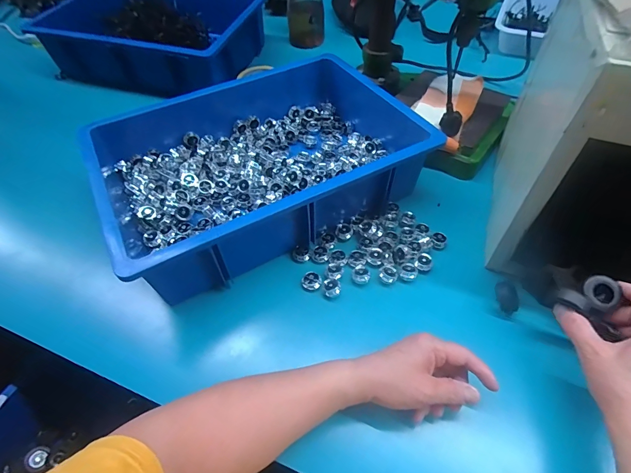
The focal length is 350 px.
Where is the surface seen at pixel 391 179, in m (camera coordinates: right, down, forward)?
(0.104, -0.079, 0.476)

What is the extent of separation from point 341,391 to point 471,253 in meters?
0.28

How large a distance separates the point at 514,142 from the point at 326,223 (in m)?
0.36

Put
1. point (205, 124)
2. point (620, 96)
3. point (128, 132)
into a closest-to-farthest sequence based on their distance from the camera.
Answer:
1. point (620, 96)
2. point (128, 132)
3. point (205, 124)

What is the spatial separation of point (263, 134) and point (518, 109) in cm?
43.1

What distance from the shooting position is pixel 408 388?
324 millimetres

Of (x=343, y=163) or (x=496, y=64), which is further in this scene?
(x=496, y=64)

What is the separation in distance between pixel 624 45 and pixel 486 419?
0.36 meters

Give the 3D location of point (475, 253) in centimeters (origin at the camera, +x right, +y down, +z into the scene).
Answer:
(22.6, 2.4, 49.1)

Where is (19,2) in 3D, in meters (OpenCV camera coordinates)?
(-1.173, -0.926, 1.378)

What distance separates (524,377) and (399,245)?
0.21 meters

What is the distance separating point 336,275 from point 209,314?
0.616 ft

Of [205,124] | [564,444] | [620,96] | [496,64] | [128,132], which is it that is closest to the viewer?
[620,96]

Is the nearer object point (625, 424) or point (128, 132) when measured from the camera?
point (625, 424)

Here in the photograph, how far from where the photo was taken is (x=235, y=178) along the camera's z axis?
56.7cm

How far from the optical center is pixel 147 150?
1.877ft

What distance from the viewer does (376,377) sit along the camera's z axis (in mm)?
328

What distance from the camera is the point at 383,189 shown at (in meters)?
0.49

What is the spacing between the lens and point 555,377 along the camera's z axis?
39.3cm

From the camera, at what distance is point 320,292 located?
1.482ft

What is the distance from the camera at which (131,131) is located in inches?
21.94

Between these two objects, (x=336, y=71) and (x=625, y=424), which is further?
(x=336, y=71)

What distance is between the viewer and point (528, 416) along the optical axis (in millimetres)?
382
